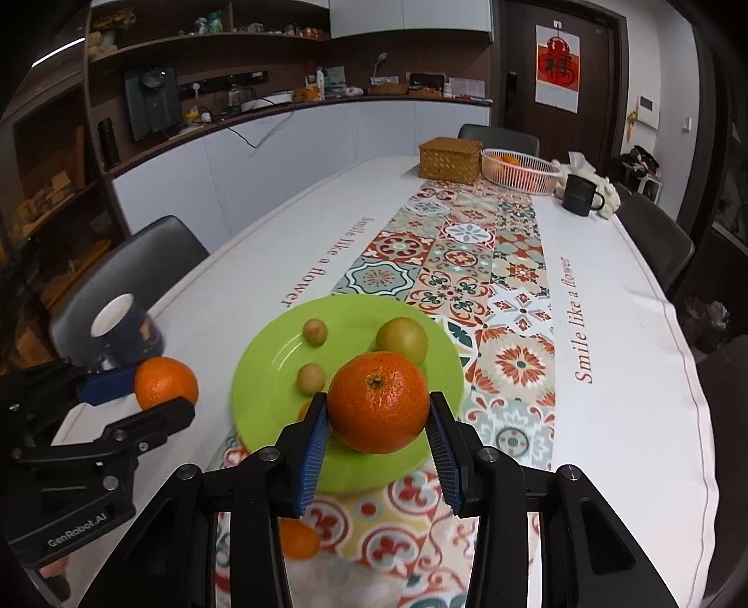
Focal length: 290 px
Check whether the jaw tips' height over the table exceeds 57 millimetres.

yes

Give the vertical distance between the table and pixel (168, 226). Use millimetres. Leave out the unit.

79

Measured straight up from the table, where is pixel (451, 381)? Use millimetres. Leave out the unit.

20

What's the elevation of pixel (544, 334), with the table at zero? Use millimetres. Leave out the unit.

0

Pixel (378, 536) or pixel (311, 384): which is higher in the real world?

pixel (311, 384)

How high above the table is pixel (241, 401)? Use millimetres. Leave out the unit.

19

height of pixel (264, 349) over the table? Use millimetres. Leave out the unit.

17

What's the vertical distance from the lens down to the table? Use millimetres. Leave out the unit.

233

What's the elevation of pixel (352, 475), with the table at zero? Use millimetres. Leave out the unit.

18

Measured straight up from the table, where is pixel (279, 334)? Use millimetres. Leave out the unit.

17

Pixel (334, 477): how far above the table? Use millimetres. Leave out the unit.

19

